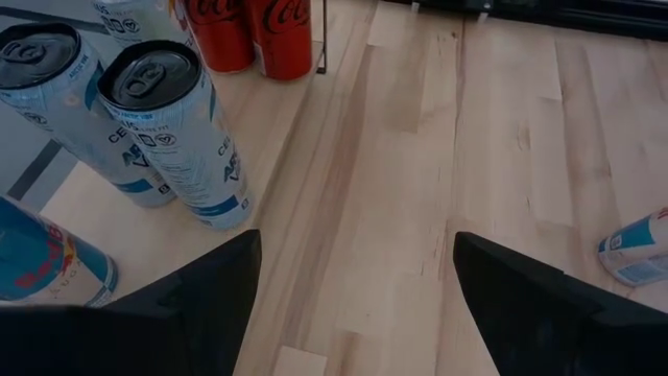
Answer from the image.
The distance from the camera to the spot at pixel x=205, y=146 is 8.2 inches.
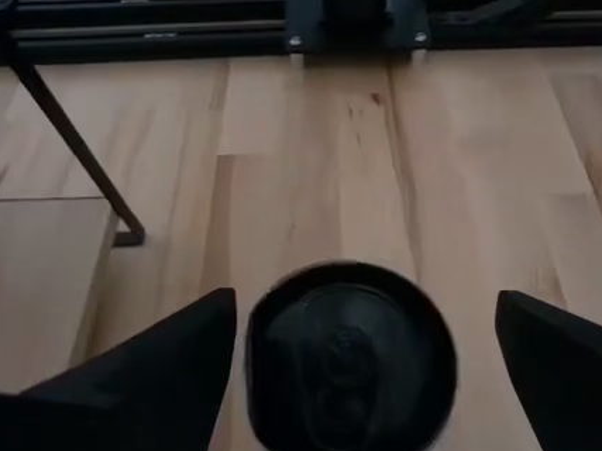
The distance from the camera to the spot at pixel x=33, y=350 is 9.4 inches.
